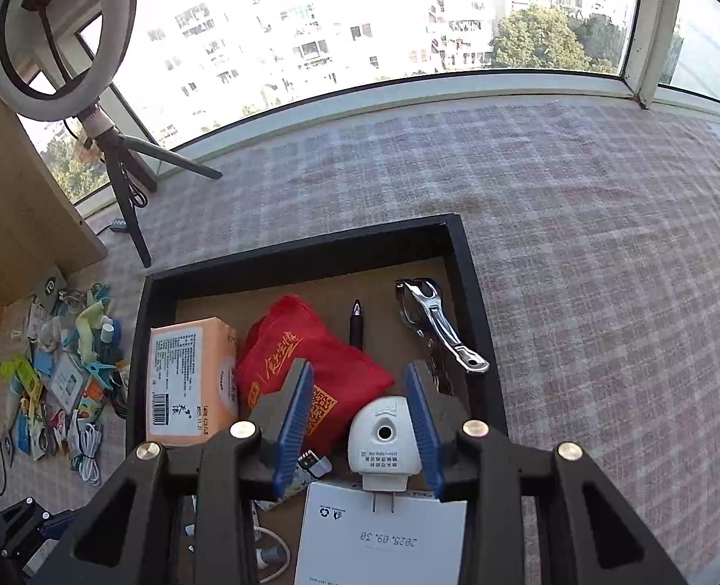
Checking: how far is the white plug at pixel 384,433 from my camera right now? Use mm. Estimated at 200 mm.
Checking: how far is the spot at pixel 512,153 from my camera right now? Use mm. Estimated at 342 mm.
Checking: how far is the spot at pixel 345,403 from my camera right now? Use mm. Estimated at 214 mm.
Checking: how far is the spot at pixel 252,308 from my camera right now? Use mm. Estimated at 315 mm.
Checking: how far is the spot at pixel 393,419 from my camera right now? Use mm. Estimated at 200 mm.
Checking: how far is the spot at pixel 318,546 from my camera right now? Use mm. Estimated at 180 mm.
Let me check the distance from the white plug at pixel 384,433 to the spot at pixel 252,308. Use mm. Around 186 mm.
